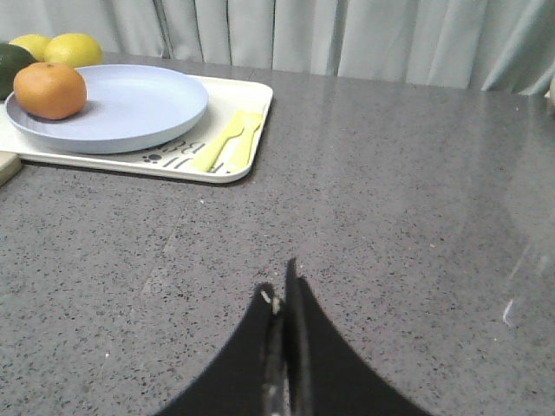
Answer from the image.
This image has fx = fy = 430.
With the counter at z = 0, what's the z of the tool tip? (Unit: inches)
The tips are 6in up.
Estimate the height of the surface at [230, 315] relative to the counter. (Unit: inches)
It's 0in up.
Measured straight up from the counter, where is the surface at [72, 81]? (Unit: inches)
It's 2in up.
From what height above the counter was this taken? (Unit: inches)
It's 9in up.
